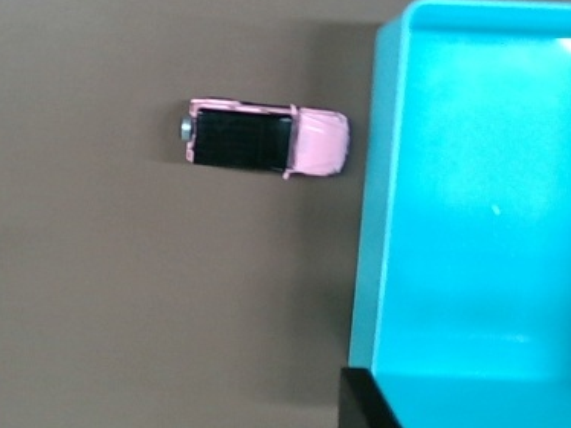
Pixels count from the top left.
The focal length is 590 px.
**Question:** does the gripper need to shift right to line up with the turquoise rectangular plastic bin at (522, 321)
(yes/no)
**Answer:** yes

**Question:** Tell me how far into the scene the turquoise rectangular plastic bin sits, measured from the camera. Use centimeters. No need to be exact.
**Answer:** 50 cm

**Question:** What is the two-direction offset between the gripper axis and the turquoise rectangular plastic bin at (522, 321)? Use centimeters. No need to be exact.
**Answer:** right 28 cm and down 12 cm

